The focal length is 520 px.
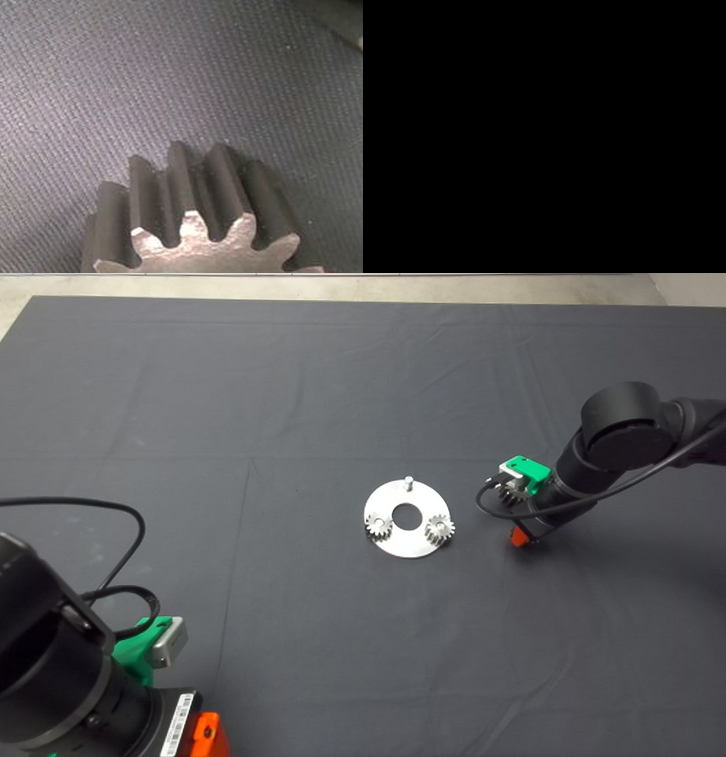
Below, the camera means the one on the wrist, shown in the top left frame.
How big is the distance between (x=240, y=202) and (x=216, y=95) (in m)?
0.024

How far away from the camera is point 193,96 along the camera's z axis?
0.312 ft

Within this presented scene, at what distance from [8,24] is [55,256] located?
0.049 m

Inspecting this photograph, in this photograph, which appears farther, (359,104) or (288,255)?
(359,104)

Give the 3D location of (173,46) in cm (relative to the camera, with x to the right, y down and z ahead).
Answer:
(-0.2, -1.6, 9.1)

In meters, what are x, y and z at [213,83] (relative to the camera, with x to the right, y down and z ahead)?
(0.006, -0.010, 0.094)

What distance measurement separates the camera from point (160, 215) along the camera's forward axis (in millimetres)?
83

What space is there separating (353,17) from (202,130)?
38mm

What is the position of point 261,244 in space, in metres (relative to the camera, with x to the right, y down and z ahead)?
(0.012, 0.017, 0.079)

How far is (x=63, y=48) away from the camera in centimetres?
8.8

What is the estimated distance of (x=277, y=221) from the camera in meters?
0.082

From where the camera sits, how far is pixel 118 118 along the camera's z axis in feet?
0.313

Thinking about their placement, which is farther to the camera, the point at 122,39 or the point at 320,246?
the point at 320,246

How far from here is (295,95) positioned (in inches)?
3.83

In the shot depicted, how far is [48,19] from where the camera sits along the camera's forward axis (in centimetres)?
8.6

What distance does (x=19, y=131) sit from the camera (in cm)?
9.4

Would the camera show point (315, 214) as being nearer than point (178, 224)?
No

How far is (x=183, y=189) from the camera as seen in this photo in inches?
3.24

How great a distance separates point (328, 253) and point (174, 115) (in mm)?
47

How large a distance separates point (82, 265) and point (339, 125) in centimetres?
5.5
